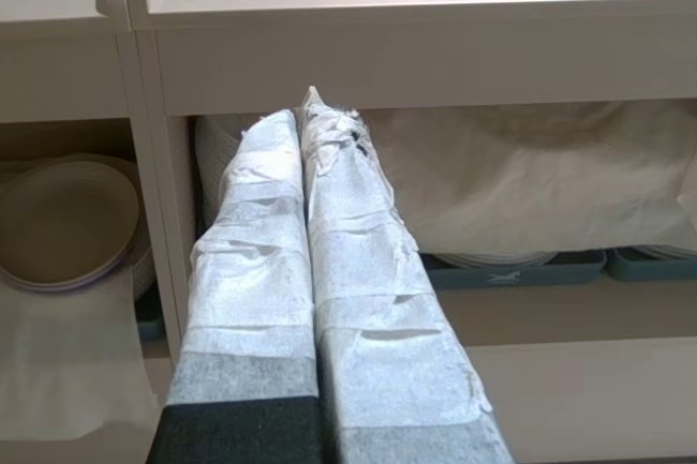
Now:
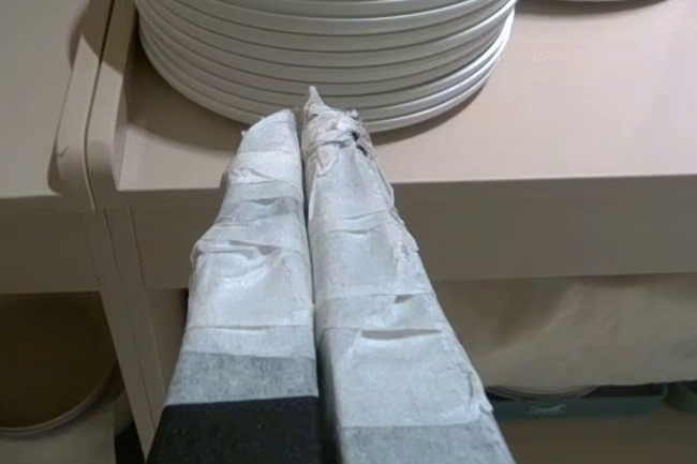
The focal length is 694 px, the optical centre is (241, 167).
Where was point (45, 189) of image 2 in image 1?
[93, 11]
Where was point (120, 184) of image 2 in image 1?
[151, 9]
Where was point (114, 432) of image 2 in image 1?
[134, 293]
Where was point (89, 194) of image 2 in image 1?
[127, 16]
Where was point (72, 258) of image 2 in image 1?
[111, 81]
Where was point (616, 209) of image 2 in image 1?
[525, 33]
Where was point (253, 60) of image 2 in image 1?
out of view
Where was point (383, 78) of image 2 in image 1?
out of view
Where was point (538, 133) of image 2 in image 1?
out of view
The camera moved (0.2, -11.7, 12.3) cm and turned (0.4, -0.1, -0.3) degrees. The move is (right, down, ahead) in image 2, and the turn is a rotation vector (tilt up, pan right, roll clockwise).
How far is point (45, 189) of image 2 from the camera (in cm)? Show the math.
Match in image 1: (93, 11)
Lens distortion: small
With the camera's turn undone = (93, 11) rotated by (-0.4, 0.1, 0.3) degrees = (95, 15)
Parallax in y = 15 - 189 = -174 px
Pixels from centre = 15 - 167 = -152 px
Depth = (focal length * move down - pixels from centre * move ahead) / parallax = (694 * (-11.7) - (-152) * 12.3) / (-174) = (-8119.8 - (-1869.6)) / (-174) = -6250.2 / (-174) = 35.9 cm
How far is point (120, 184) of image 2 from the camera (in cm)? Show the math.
Match in image 1: (151, 9)
Lens distortion: small
With the camera's turn undone = (151, 9) rotated by (-0.4, 0.1, 0.3) degrees = (153, 14)
Parallax in y = 14 - 184 = -170 px
Pixels from centre = 14 - 167 = -153 px
Depth = (focal length * move down - pixels from centre * move ahead) / parallax = (694 * (-11.7) - (-153) * 12.3) / (-170) = (-8119.8 - (-1881.9)) / (-170) = -6237.9 / (-170) = 36.7 cm
